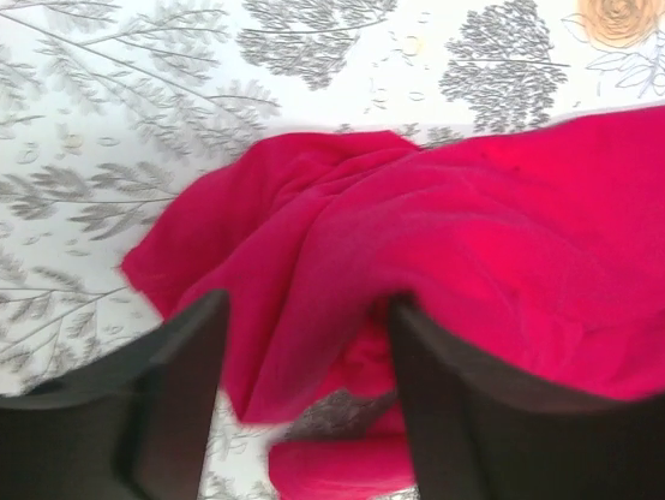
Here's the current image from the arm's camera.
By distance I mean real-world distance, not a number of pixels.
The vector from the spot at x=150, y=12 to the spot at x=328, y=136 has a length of 3.9 inches.
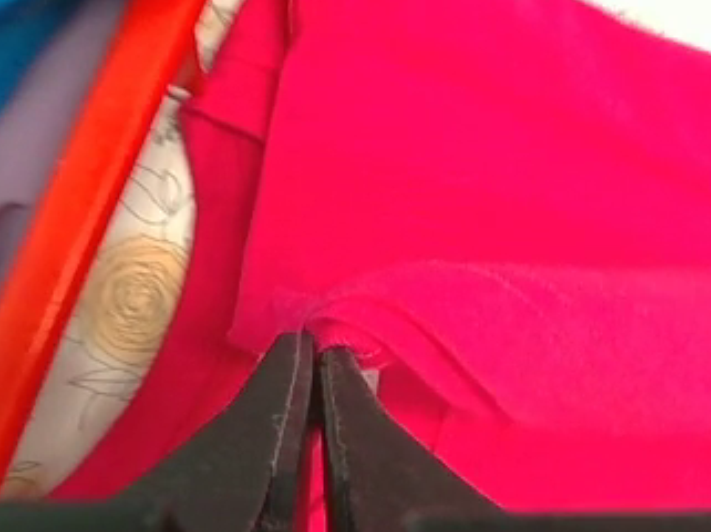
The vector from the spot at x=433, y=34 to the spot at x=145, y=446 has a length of 5.9 inches.
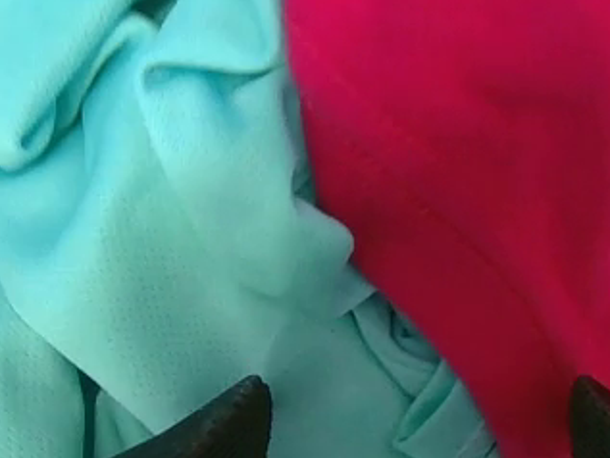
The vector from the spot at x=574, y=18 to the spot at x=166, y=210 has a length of 3.1 inches.
